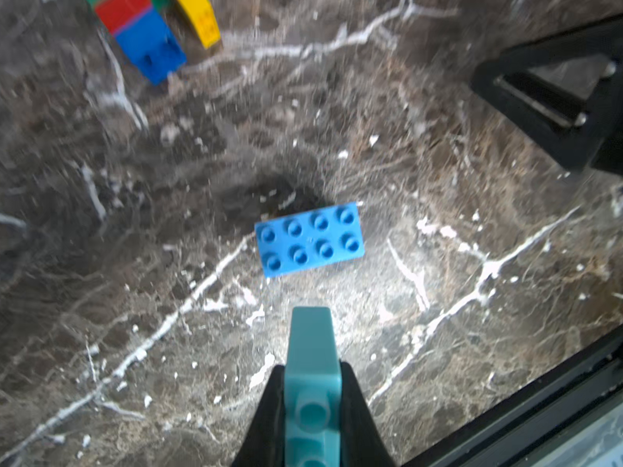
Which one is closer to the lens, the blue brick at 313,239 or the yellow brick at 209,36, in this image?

The blue brick is in front.

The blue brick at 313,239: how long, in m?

I'd put the blue brick at 313,239 at 0.063m.

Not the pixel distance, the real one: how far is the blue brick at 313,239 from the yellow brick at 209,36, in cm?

About 16.6cm, straight-line.

